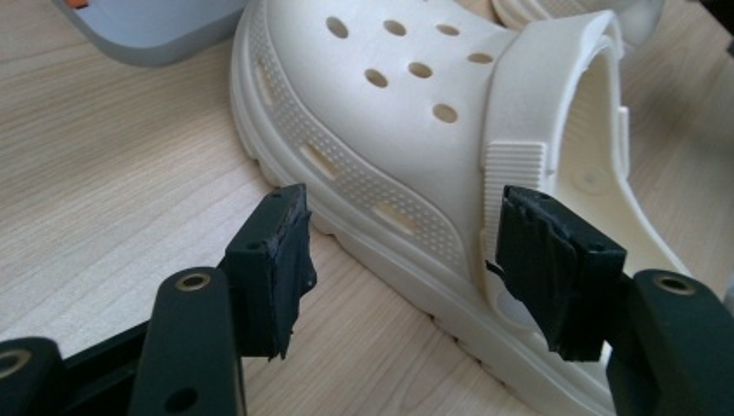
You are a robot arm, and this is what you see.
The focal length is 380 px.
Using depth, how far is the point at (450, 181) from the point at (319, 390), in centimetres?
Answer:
9.6
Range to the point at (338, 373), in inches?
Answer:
6.0
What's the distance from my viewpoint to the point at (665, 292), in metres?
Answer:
0.064
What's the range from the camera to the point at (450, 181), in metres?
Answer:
0.126
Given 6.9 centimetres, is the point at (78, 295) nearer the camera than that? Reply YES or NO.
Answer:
NO.
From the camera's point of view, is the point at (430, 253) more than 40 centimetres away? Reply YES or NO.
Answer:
NO.
